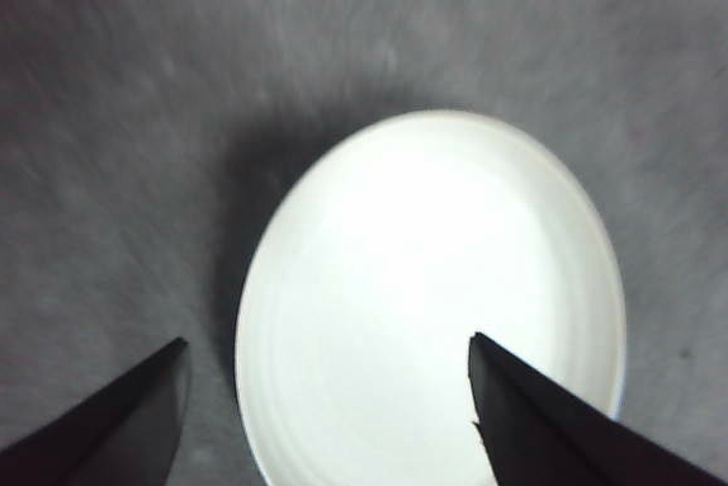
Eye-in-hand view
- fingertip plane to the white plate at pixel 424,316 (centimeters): 14.5
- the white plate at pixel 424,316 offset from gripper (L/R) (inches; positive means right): 1.8
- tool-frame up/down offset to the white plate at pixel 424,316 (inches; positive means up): -3.0
